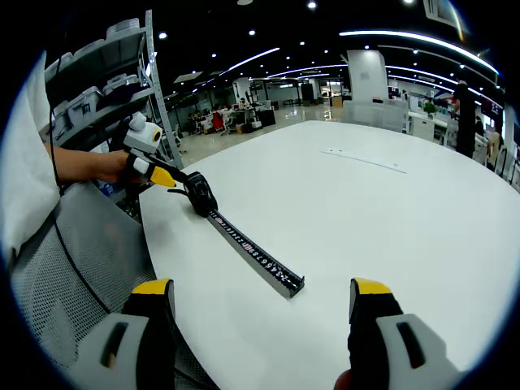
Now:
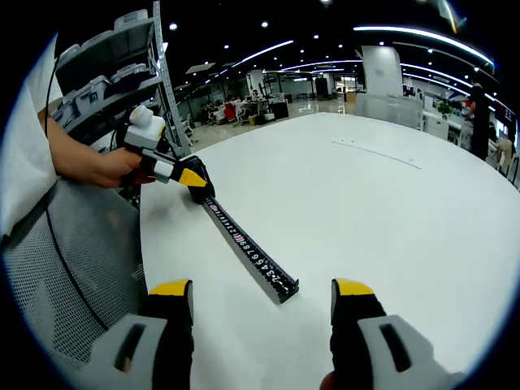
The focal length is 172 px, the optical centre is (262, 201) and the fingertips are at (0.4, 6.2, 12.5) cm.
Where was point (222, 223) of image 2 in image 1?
[229, 234]
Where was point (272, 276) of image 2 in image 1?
[281, 276]
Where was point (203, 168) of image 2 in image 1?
[206, 183]
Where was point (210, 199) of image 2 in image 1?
[214, 212]
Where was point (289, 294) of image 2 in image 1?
[297, 289]
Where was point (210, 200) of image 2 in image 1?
[213, 213]
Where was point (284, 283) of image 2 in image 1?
[292, 281]
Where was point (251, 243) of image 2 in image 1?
[259, 250]
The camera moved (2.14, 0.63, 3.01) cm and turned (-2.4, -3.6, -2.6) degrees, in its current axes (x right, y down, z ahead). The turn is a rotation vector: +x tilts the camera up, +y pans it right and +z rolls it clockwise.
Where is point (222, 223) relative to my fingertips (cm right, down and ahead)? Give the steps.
Match in image 1: (229, 234)
Lens distortion: small
Corrected for the turn = (229, 234) rotated by (2.4, 3.6, 2.6) degrees = (239, 225)
Disparity in x = 239 - 222 = 17 px
Pixels from centre = 239 - 262 = -23 px
Depth = (focal length * move right - pixels from centre * move ahead) / disparity = (172 * 2.14 - (-23) * 3.01) / 17 = (368.08 - (-69.23)) / 17 = 437.31 / 17 = 25.7 cm
Right of the camera: about -6.2 cm
Down from the camera: about 3.5 cm
From the fingertips = (right, down, depth) - fingertips = (-6.2, 3.5, 25.7) - (0.4, 6.2, 12.5) = (-6.6, -2.7, 13.2) cm
Is that point where the fingertips would close? no
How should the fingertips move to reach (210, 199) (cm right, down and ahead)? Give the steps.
Match in image 1: (214, 212)
Lens distortion: small
Corrected for the turn = (214, 212) rotated by (2.4, 3.6, 2.6) degrees = (225, 203)
Disparity in x = 225 - 210 = 15 px
Pixels from centre = 225 - 262 = -37 px
Depth = (focal length * move right - pixels from centre * move ahead) / disparity = (172 * 2.14 - (-37) * 3.01) / 15 = (368.08 - (-111.37)) / 15 = 479.45 / 15 = 32.0 cm
Right of the camera: about -9.9 cm
Down from the camera: about -0.3 cm
From the fingertips = (right, down, depth) - fingertips = (-9.9, -0.3, 32.0) - (0.4, 6.2, 12.5) = (-10.3, -6.5, 19.5) cm
Is that point where the fingertips would close? no
